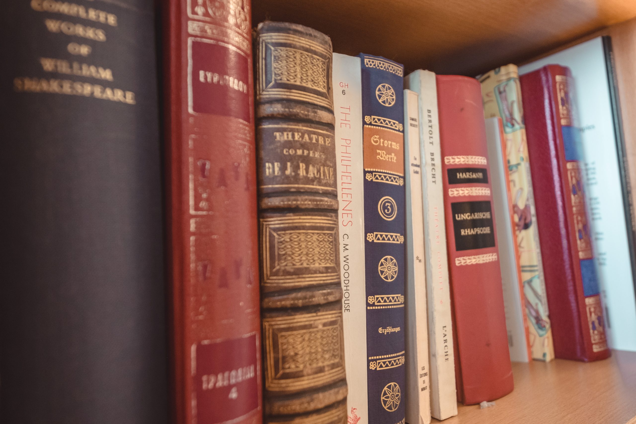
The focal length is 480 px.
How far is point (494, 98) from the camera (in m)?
0.37
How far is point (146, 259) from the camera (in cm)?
19.3
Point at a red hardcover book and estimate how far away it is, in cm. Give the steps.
Position in the image: (472, 245)
Edges: (457, 77), (485, 398)
Apparent span = sqrt((485 - 457)**2 + (398 - 77)**2) = 322 px
Actual span ~ 19.4 cm
Distance from the camera = focal length * actual span / apparent span = 480 * 19.4 / 322 = 28.9 cm
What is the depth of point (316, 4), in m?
0.28
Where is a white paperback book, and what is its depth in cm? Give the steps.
Position in the image: (507, 245)
Edges: (492, 119), (520, 361)
Apparent span = sqrt((520 - 492)**2 + (361 - 119)**2) = 244 px
Actual span ~ 17.5 cm
Distance from the camera = focal length * actual span / apparent span = 480 * 17.5 / 244 = 34.4 cm
